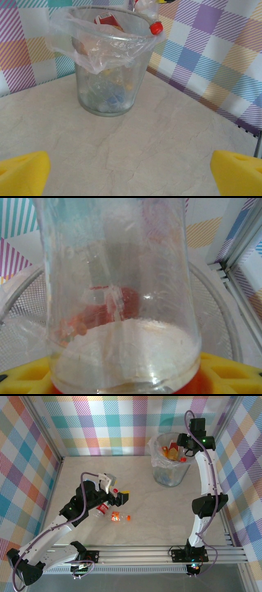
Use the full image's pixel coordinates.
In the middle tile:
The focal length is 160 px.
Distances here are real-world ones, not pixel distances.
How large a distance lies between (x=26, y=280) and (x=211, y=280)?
0.223 m

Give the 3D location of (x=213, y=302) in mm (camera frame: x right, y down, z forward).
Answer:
(89, 6, 169)

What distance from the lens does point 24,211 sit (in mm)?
257

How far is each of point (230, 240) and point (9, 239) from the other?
515mm

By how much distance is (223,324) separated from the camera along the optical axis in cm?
15.7

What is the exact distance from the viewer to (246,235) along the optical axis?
392mm

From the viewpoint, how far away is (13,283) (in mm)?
202

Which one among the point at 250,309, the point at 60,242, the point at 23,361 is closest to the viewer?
the point at 60,242

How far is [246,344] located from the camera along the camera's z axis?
0.140 metres

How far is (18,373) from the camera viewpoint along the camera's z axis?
6.4 cm

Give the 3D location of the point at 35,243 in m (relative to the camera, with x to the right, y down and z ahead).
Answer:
(-0.183, -0.105, 0.312)

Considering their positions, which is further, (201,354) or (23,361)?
(23,361)

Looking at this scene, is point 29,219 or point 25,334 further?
point 29,219

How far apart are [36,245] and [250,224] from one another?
0.474 metres

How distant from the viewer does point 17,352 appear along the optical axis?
0.178 metres

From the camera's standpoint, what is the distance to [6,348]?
0.174 meters

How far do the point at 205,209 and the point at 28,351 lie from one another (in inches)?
15.56
